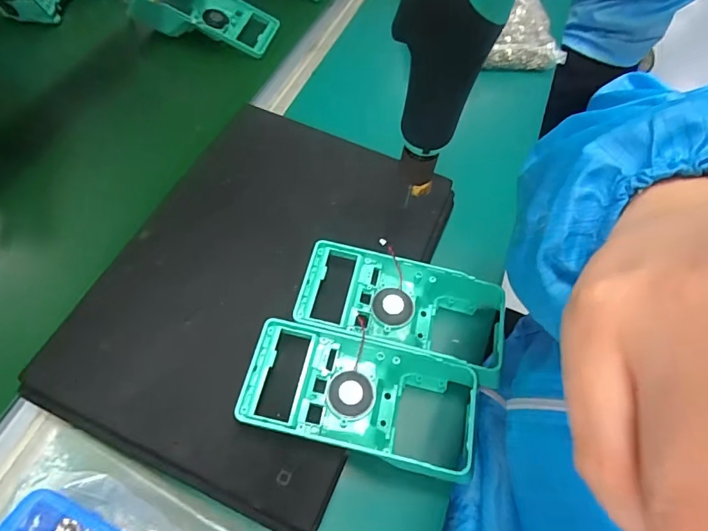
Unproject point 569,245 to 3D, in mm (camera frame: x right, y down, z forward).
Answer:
(87, -8, 178)

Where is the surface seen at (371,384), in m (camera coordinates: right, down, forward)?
(0.013, 0.093, 0.345)

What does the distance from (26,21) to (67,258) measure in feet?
1.153

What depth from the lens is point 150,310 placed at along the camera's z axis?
0.362m

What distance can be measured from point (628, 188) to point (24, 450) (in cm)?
41.9

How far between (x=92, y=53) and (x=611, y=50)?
1.026 metres

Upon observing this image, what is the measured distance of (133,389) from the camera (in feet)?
1.094

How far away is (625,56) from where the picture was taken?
3.290ft

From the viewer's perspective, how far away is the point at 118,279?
37.3cm

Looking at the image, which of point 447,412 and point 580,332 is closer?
point 580,332

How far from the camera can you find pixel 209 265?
1.294ft

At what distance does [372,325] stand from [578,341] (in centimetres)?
26.9

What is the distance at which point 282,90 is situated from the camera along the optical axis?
566mm

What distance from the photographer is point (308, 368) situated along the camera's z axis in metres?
0.336

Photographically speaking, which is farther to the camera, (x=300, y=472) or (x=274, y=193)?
(x=274, y=193)

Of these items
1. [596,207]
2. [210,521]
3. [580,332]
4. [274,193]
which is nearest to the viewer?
[580,332]

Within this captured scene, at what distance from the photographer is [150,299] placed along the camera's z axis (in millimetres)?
367

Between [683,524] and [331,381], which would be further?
[331,381]

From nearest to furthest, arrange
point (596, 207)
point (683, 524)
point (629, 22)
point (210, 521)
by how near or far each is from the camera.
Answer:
point (683, 524) < point (596, 207) < point (210, 521) < point (629, 22)

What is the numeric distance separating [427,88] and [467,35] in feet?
0.099

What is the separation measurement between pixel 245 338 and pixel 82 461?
14.4 centimetres

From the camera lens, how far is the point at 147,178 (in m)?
0.521

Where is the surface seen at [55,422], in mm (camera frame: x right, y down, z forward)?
(-227, 119, 334)
